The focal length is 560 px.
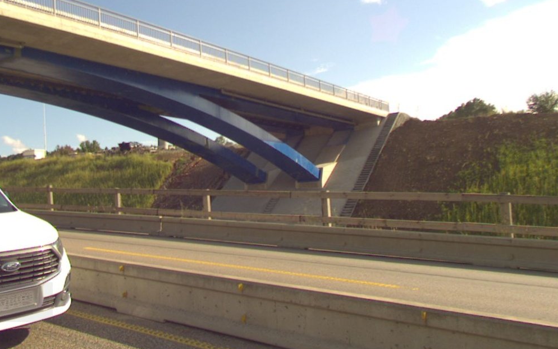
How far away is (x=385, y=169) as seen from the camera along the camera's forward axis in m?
47.1

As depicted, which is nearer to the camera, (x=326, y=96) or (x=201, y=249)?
(x=201, y=249)

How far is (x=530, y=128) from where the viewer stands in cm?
4670

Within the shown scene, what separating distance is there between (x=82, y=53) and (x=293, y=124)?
31.4 metres

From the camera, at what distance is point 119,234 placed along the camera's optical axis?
15.1 meters

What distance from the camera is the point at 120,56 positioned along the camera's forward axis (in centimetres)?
2600

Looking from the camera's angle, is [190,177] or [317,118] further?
[190,177]

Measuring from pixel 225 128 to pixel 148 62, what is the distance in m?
10.4

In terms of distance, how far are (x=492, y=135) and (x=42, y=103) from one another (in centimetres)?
3423

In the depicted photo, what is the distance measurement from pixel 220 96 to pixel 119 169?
33160 millimetres

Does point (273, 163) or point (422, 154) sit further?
point (422, 154)

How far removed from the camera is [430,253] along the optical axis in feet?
36.6

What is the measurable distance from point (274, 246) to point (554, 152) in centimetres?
3556

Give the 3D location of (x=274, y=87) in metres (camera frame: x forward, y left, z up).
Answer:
(36.51, 0.40, 5.47)

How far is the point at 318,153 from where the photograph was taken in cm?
5320

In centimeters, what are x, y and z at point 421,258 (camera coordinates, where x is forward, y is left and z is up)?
(1118, -257, -152)

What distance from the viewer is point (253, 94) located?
3781cm

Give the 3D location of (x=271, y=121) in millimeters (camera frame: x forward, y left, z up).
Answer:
(51088, 742, 4626)

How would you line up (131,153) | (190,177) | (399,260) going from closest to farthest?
(399,260) < (190,177) < (131,153)

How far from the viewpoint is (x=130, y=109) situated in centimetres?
3548

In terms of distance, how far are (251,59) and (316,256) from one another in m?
25.2

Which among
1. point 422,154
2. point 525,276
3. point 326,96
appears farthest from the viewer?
point 422,154

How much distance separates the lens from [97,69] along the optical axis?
2645 cm
